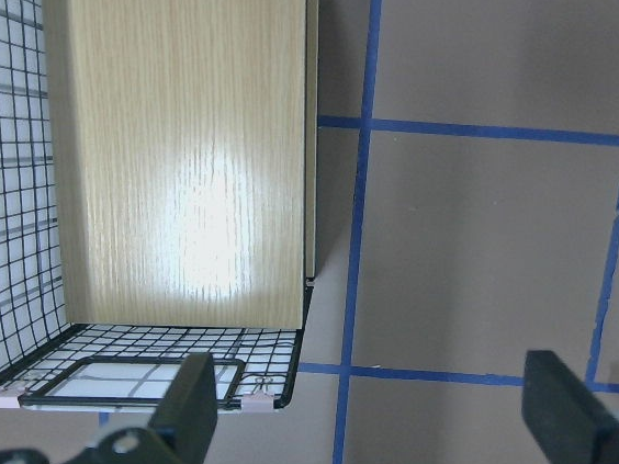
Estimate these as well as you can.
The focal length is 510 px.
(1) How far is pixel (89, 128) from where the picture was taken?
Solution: Close to 411 millimeters.
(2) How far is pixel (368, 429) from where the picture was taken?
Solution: Close to 489 millimeters.
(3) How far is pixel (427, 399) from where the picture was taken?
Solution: Close to 484 millimeters.
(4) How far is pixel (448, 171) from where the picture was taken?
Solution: Close to 463 millimeters.
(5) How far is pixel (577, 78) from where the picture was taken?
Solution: Close to 450 millimeters.
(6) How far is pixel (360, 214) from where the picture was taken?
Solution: Close to 469 millimeters.
